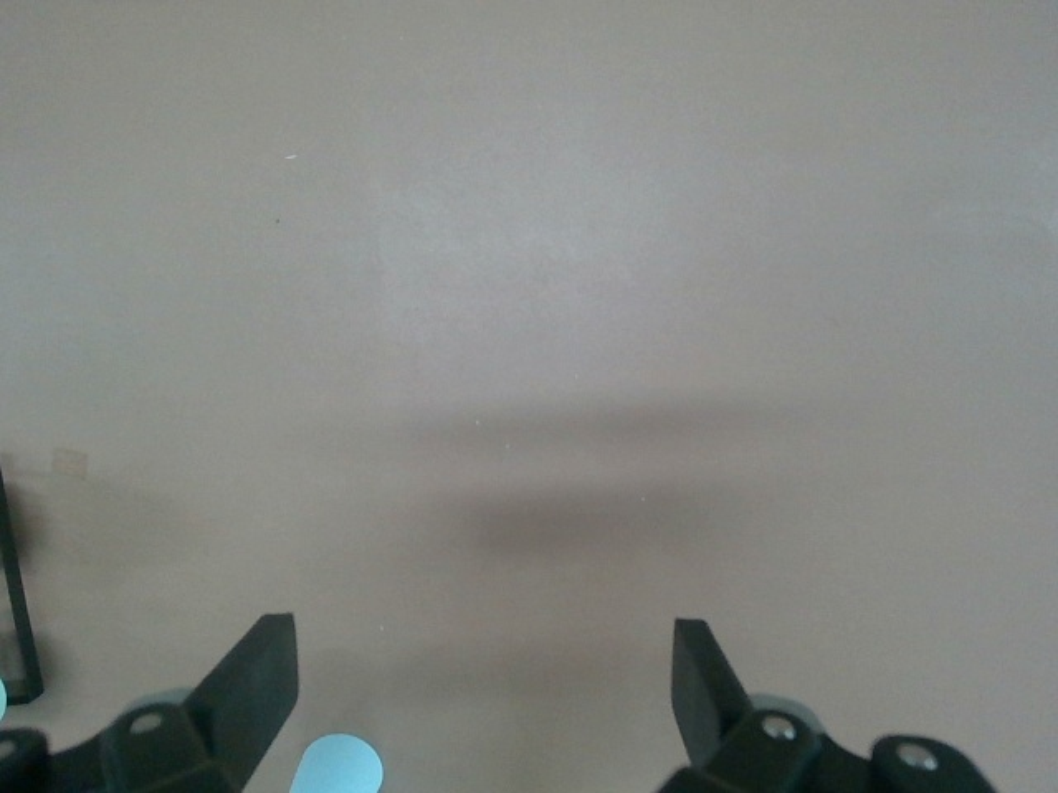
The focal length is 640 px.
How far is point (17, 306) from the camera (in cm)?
53.0
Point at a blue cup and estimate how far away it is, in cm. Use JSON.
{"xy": [338, 767], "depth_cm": 54.4}
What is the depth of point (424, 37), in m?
0.50
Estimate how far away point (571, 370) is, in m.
0.53
